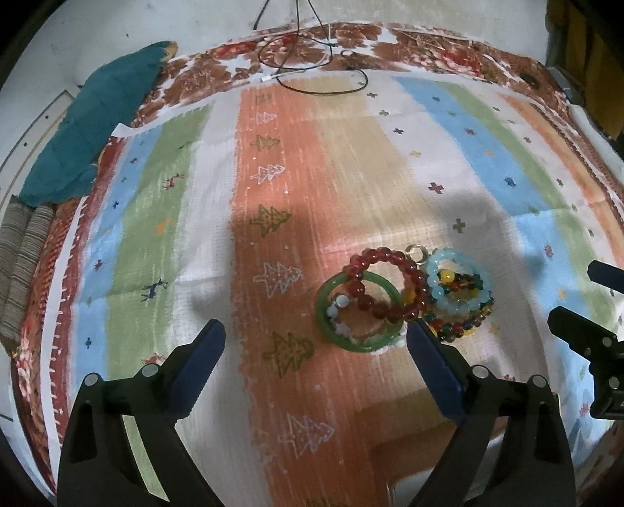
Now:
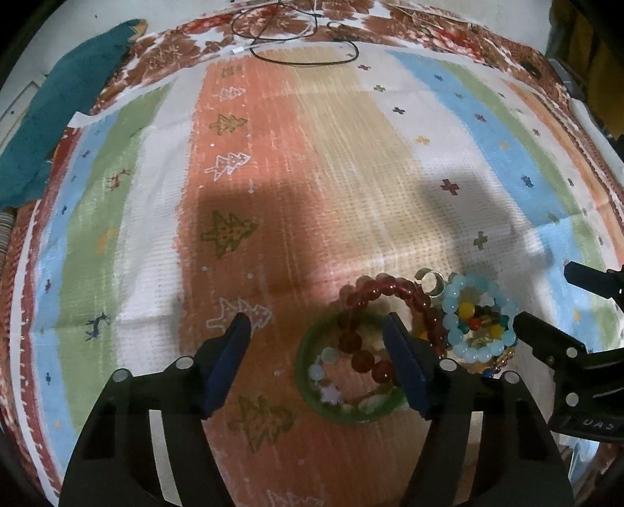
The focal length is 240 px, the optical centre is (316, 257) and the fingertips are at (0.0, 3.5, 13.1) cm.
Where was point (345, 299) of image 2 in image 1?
[353, 262]
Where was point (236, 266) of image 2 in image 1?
[276, 242]
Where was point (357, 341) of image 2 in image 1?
[361, 290]
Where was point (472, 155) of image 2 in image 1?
[458, 163]
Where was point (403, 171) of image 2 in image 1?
[398, 177]
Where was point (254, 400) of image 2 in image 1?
[285, 335]
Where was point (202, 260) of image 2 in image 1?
[250, 238]
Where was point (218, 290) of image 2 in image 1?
[263, 257]
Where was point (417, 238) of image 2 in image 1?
[407, 223]
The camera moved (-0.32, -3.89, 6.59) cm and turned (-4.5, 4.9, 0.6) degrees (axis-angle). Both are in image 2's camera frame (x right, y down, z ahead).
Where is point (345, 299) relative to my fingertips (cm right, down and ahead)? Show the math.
In image 1: (353, 262)
Lens distortion: small
Corrected for the turn = (353, 262) rotated by (4.5, -4.9, -0.6) degrees = (332, 243)
Disparity in y = 243 - 299 = -56 px
Pixels from centre = 243 - 257 = -14 px
Depth = (focal length * move down - pixels from centre * move ahead) / disparity = (240 * (-3.89) - (-14) * 6.59) / (-56) = (-933.6 - (-92.26)) / (-56) = -841.34 / (-56) = 15.0 cm
Right of the camera = (x - centre x) * depth / focal length = (345 - 316) * 15.0 / 240 = 1.8 cm
Down from the camera = (y - centre y) * depth / focal length = (299 - 257) * 15.0 / 240 = 2.6 cm
From the fingertips = (right, down, depth) - fingertips = (1.8, 2.6, 15.0) - (0.0, 3.5, 13.1) = (1.8, -0.9, 1.9) cm
Would closing now pinch that exact spot? no
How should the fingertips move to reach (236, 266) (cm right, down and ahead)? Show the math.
In image 1: (276, 242)
Lens distortion: small
Corrected for the turn = (276, 242) rotated by (4.5, -4.9, -0.6) degrees = (254, 223)
Disparity in y = 223 - 266 = -43 px
Pixels from centre = 223 - 257 = -34 px
Depth = (focal length * move down - pixels from centre * move ahead) / disparity = (240 * (-3.89) - (-34) * 6.59) / (-43) = (-933.6 - (-224.06)) / (-43) = -709.54 / (-43) = 16.5 cm
Right of the camera: about -5.7 cm
Down from the camera: about 0.7 cm
From the fingertips = (right, down, depth) - fingertips = (-5.7, 0.7, 16.5) - (0.0, 3.5, 13.1) = (-5.7, -2.8, 3.4) cm
Would closing now pinch that exact spot? no
